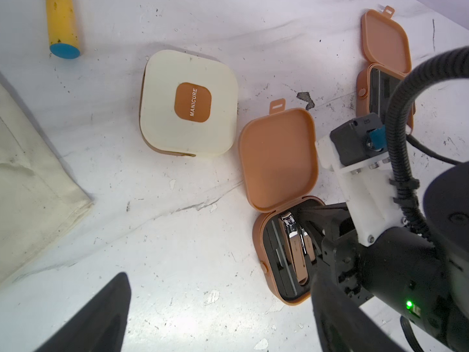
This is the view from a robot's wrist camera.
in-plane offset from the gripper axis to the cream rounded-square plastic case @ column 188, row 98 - 4.0 centimetres to the left and 3.8 centimetres up
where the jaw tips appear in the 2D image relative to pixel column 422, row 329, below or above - above
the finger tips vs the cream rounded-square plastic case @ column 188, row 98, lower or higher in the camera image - lower
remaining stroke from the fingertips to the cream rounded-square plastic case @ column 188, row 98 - 18.4 centimetres
